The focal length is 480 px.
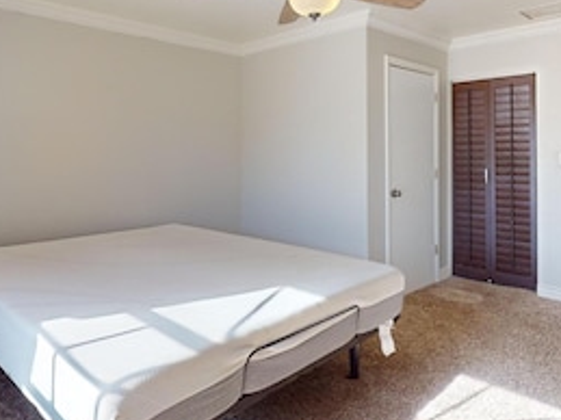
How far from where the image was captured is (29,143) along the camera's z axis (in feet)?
10.4

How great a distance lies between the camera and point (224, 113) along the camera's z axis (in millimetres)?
4483

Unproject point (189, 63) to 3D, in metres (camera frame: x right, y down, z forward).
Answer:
(-0.85, -1.34, 4.12)

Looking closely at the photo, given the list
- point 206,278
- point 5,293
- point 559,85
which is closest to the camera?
point 5,293

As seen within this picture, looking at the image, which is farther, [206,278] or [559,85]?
[559,85]

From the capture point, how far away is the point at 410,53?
13.5 ft

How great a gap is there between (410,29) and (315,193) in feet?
5.26

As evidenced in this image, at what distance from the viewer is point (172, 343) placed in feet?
5.41

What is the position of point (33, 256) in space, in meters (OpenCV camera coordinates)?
(-1.46, 0.26, 2.71)

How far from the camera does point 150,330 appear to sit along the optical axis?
1751 mm

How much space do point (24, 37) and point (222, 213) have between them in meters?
2.29

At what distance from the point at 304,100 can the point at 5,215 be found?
2506 mm

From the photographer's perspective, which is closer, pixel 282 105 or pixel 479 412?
pixel 479 412

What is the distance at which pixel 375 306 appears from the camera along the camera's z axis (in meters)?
2.47

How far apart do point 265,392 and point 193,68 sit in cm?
309

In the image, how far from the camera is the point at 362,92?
3.72 m

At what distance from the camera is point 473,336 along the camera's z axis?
11.1ft

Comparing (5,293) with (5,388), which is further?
(5,388)

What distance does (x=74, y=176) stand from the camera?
3443 millimetres

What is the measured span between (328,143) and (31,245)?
236 centimetres

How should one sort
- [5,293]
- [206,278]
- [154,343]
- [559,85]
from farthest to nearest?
[559,85], [206,278], [5,293], [154,343]

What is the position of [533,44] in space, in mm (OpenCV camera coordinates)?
(2091, -1432, 4163)

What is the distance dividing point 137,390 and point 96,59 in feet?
9.35
